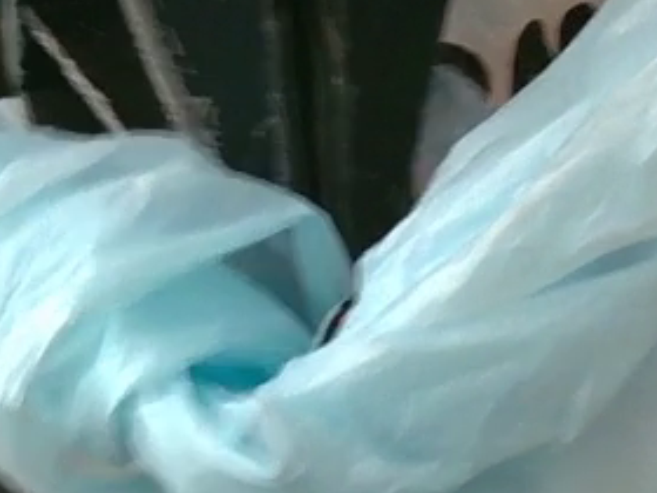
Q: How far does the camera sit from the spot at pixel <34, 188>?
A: roughly 10.4 cm
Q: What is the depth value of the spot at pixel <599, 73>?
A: roughly 9.8 cm
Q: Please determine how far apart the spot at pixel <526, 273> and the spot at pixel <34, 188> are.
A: roughly 5.0 cm
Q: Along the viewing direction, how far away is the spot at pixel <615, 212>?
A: roughly 9.1 cm
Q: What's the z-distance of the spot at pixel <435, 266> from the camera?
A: roughly 9.4 cm
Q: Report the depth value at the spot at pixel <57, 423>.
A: roughly 10.0 cm
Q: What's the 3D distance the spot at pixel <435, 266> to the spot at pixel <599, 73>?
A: roughly 2.4 cm
